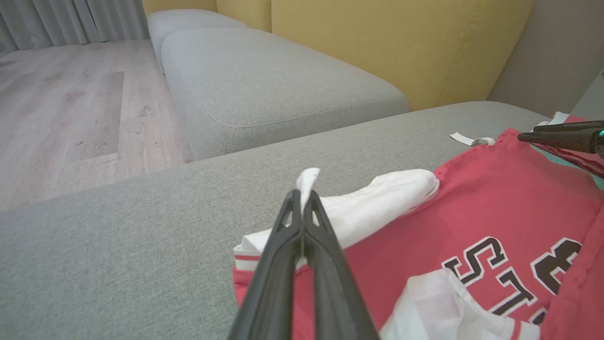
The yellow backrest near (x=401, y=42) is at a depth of 665 millimeters.
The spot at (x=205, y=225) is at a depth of 200 millimeters.
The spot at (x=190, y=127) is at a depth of 563 millimeters.
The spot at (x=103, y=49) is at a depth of 2171 millimeters.
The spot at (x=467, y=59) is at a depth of 577 millimeters.
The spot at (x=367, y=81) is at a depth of 631 millimeters.
